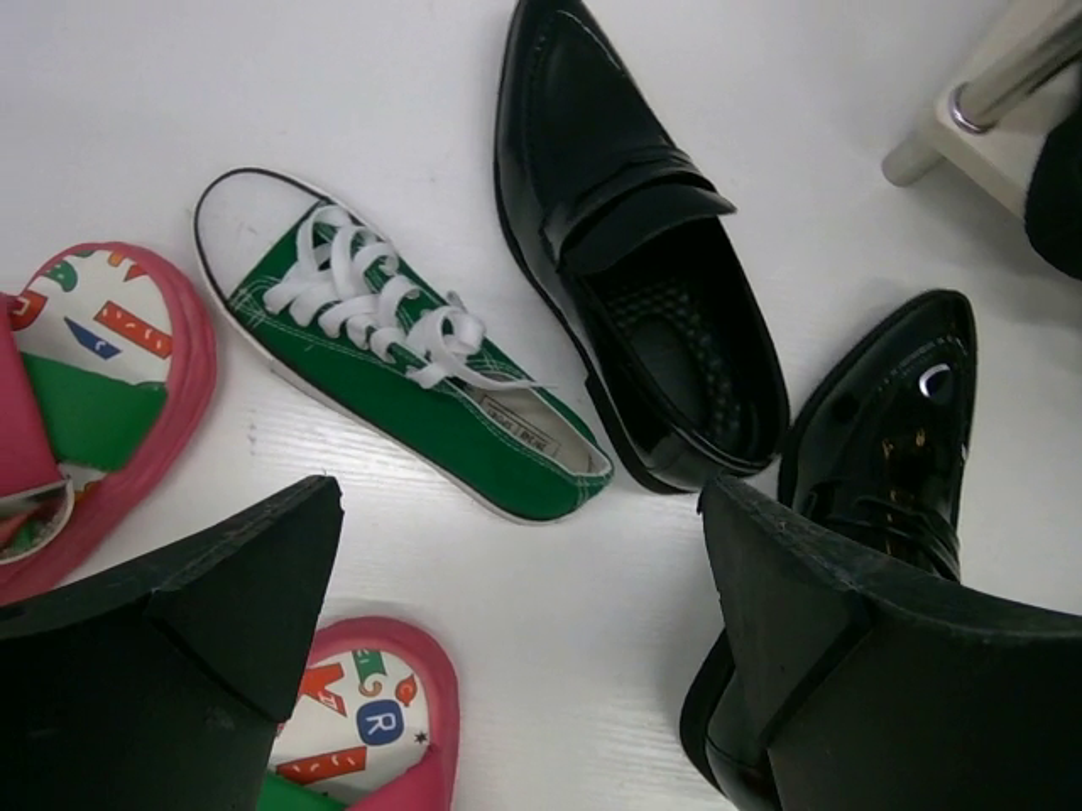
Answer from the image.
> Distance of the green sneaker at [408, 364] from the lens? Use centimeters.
The z-distance from the camera to the green sneaker at [408, 364] is 31.1 cm.
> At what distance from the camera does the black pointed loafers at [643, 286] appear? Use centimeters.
From where the picture was taken, the black pointed loafers at [643, 286] is about 36.4 cm away.
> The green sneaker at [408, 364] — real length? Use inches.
At full length, the green sneaker at [408, 364] measures close to 9.9 in.
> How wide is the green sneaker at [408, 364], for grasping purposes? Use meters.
The green sneaker at [408, 364] is roughly 0.079 m across.
